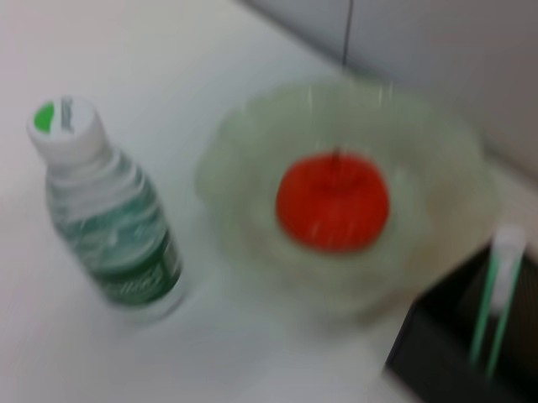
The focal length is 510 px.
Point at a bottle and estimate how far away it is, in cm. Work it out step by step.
Location: (110, 236)
Endpoints: (62, 239), (148, 177)
Size in the image = √((148 − 62)² + (239 − 177)²) = 106 px
Actual size ≈ 5.6 cm
Depth = focal length × actual size ÷ size in the image = 510 × 5.6 ÷ 106 = 26.9 cm
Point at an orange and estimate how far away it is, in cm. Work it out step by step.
Location: (332, 201)
Endpoints: (281, 183), (386, 220)
Size in the image = √((386 − 281)² + (220 − 183)²) = 111 px
Actual size ≈ 8.2 cm
Depth = focal length × actual size ÷ size in the image = 510 × 8.2 ÷ 111 = 37.7 cm
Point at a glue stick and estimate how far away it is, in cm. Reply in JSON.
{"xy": [500, 286], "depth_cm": 26.2}
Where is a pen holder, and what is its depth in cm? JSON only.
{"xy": [454, 362], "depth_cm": 24.8}
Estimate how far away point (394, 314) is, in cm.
36.0
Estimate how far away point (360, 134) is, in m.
0.442
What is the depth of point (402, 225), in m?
0.402
